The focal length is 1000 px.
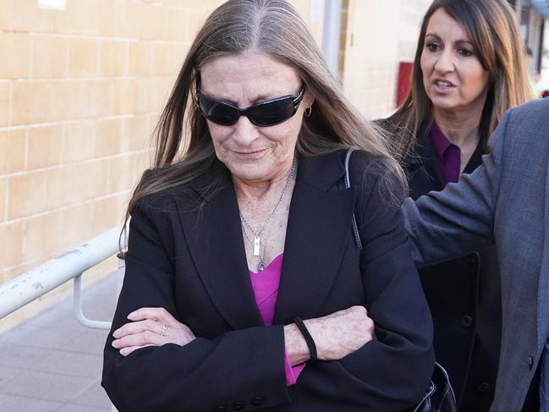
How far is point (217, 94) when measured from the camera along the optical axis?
7.93ft

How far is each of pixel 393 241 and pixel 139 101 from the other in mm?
4108

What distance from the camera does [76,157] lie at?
5711mm

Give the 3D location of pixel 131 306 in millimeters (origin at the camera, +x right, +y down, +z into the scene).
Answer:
(-354, 249, 2467)

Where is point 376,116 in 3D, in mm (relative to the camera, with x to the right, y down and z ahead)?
(1159, -1024, 11375)

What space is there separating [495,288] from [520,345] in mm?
789

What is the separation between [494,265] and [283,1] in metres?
1.19

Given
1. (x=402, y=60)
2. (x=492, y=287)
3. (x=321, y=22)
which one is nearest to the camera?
(x=492, y=287)

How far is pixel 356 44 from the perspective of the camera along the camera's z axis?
10.5 metres

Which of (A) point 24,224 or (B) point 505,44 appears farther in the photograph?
(A) point 24,224

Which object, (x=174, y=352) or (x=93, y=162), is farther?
(x=93, y=162)

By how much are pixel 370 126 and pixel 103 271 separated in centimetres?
376

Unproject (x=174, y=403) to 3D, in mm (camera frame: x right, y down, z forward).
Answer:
(-234, 463, 2330)

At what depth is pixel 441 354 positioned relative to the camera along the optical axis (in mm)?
3203

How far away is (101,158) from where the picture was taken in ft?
19.7

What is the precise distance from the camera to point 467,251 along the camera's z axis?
9.36ft

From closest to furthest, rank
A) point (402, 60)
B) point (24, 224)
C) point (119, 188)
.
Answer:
1. point (24, 224)
2. point (119, 188)
3. point (402, 60)

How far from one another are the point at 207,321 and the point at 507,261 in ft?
2.54

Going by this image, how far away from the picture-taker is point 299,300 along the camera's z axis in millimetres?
2445

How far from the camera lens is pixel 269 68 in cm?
245

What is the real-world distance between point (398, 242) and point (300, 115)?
41cm

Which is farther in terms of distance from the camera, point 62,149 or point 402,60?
point 402,60

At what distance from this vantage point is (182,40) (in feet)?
22.6
